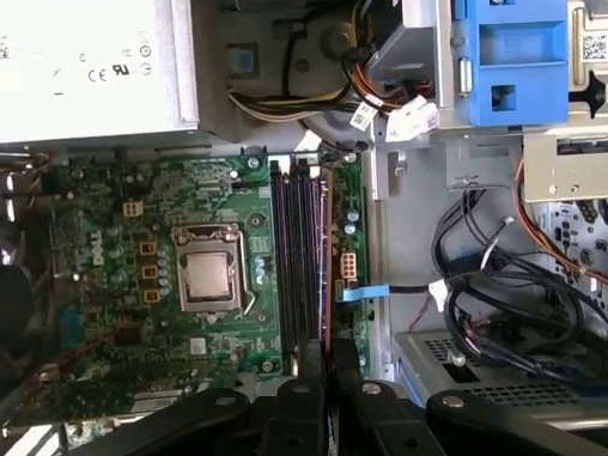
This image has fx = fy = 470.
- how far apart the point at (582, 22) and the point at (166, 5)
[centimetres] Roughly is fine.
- It comes to 18 centimetres.
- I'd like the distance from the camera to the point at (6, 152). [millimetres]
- Estimated at 270 millimetres.
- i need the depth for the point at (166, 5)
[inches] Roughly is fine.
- The point at (166, 5) sits about 8 inches away.
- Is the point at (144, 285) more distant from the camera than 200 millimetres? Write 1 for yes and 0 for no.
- 1
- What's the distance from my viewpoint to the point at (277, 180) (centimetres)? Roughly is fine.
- About 34 centimetres from the camera.
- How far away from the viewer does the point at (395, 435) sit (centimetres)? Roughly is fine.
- Its depth is about 9 centimetres.
